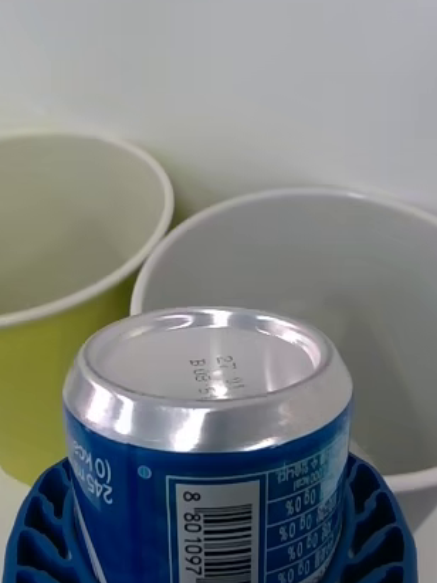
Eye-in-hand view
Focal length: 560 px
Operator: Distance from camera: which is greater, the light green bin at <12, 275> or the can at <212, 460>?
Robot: light green bin
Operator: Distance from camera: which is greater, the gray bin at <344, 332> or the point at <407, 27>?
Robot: gray bin at <344, 332>
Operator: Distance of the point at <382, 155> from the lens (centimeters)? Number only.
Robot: 33.7
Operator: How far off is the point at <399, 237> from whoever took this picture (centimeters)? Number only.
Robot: 34.8
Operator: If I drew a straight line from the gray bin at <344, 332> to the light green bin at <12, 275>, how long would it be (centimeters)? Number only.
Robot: 26.1
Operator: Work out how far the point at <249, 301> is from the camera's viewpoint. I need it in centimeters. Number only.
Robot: 39.0
